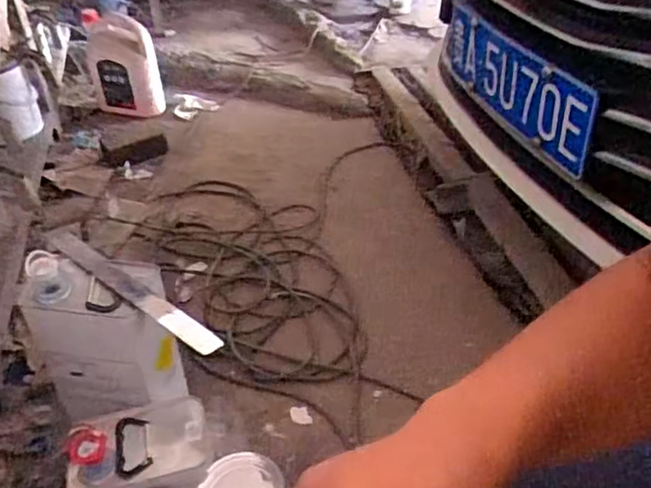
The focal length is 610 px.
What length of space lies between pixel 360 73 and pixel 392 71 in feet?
0.37

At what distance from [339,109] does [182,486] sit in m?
1.41

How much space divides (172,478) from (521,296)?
86.4cm

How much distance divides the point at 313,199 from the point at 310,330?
0.46m

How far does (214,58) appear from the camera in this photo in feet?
7.31

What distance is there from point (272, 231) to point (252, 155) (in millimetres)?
393

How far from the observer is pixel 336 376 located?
3.530 ft

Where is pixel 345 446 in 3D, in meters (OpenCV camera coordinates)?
(0.032, 0.324, 0.975)

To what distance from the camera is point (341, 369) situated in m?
1.09

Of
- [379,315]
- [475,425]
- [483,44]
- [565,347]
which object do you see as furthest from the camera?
[379,315]

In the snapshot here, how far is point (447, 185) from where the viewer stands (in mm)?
1550

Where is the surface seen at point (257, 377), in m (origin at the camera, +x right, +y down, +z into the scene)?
(-0.118, 0.232, 1.063)

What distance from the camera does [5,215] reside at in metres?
1.28

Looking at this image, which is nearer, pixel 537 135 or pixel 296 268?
pixel 537 135

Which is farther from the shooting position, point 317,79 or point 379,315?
point 317,79

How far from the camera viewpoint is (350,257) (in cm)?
137.3

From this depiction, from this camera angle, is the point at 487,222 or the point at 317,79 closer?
the point at 487,222

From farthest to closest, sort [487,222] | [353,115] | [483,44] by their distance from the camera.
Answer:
[353,115] > [487,222] > [483,44]

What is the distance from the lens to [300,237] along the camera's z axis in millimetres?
1402

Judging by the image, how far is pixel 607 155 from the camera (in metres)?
0.83

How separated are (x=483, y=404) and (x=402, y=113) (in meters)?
1.62

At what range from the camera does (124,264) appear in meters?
0.85

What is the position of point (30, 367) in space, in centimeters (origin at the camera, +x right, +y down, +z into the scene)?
(-52.7, 22.1, 109.1)
